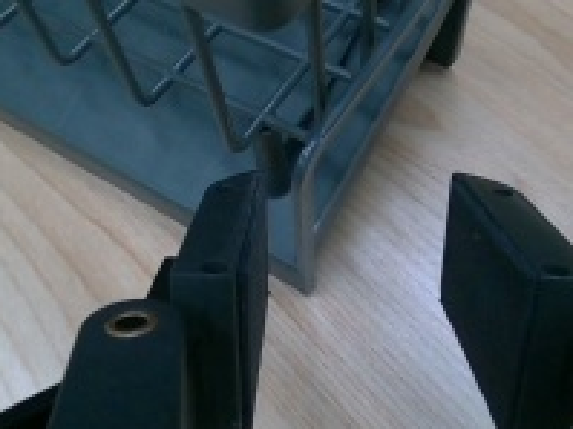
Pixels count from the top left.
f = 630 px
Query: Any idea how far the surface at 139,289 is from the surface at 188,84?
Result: approximately 5.8 centimeters
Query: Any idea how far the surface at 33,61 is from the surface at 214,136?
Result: approximately 6.8 centimeters
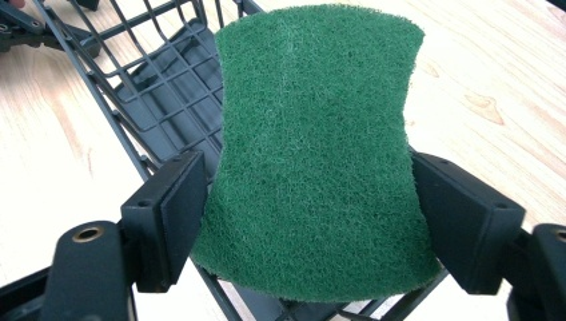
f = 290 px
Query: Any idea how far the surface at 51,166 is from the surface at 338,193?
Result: approximately 23.1 centimeters
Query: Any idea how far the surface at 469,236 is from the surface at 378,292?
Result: approximately 2.9 centimeters
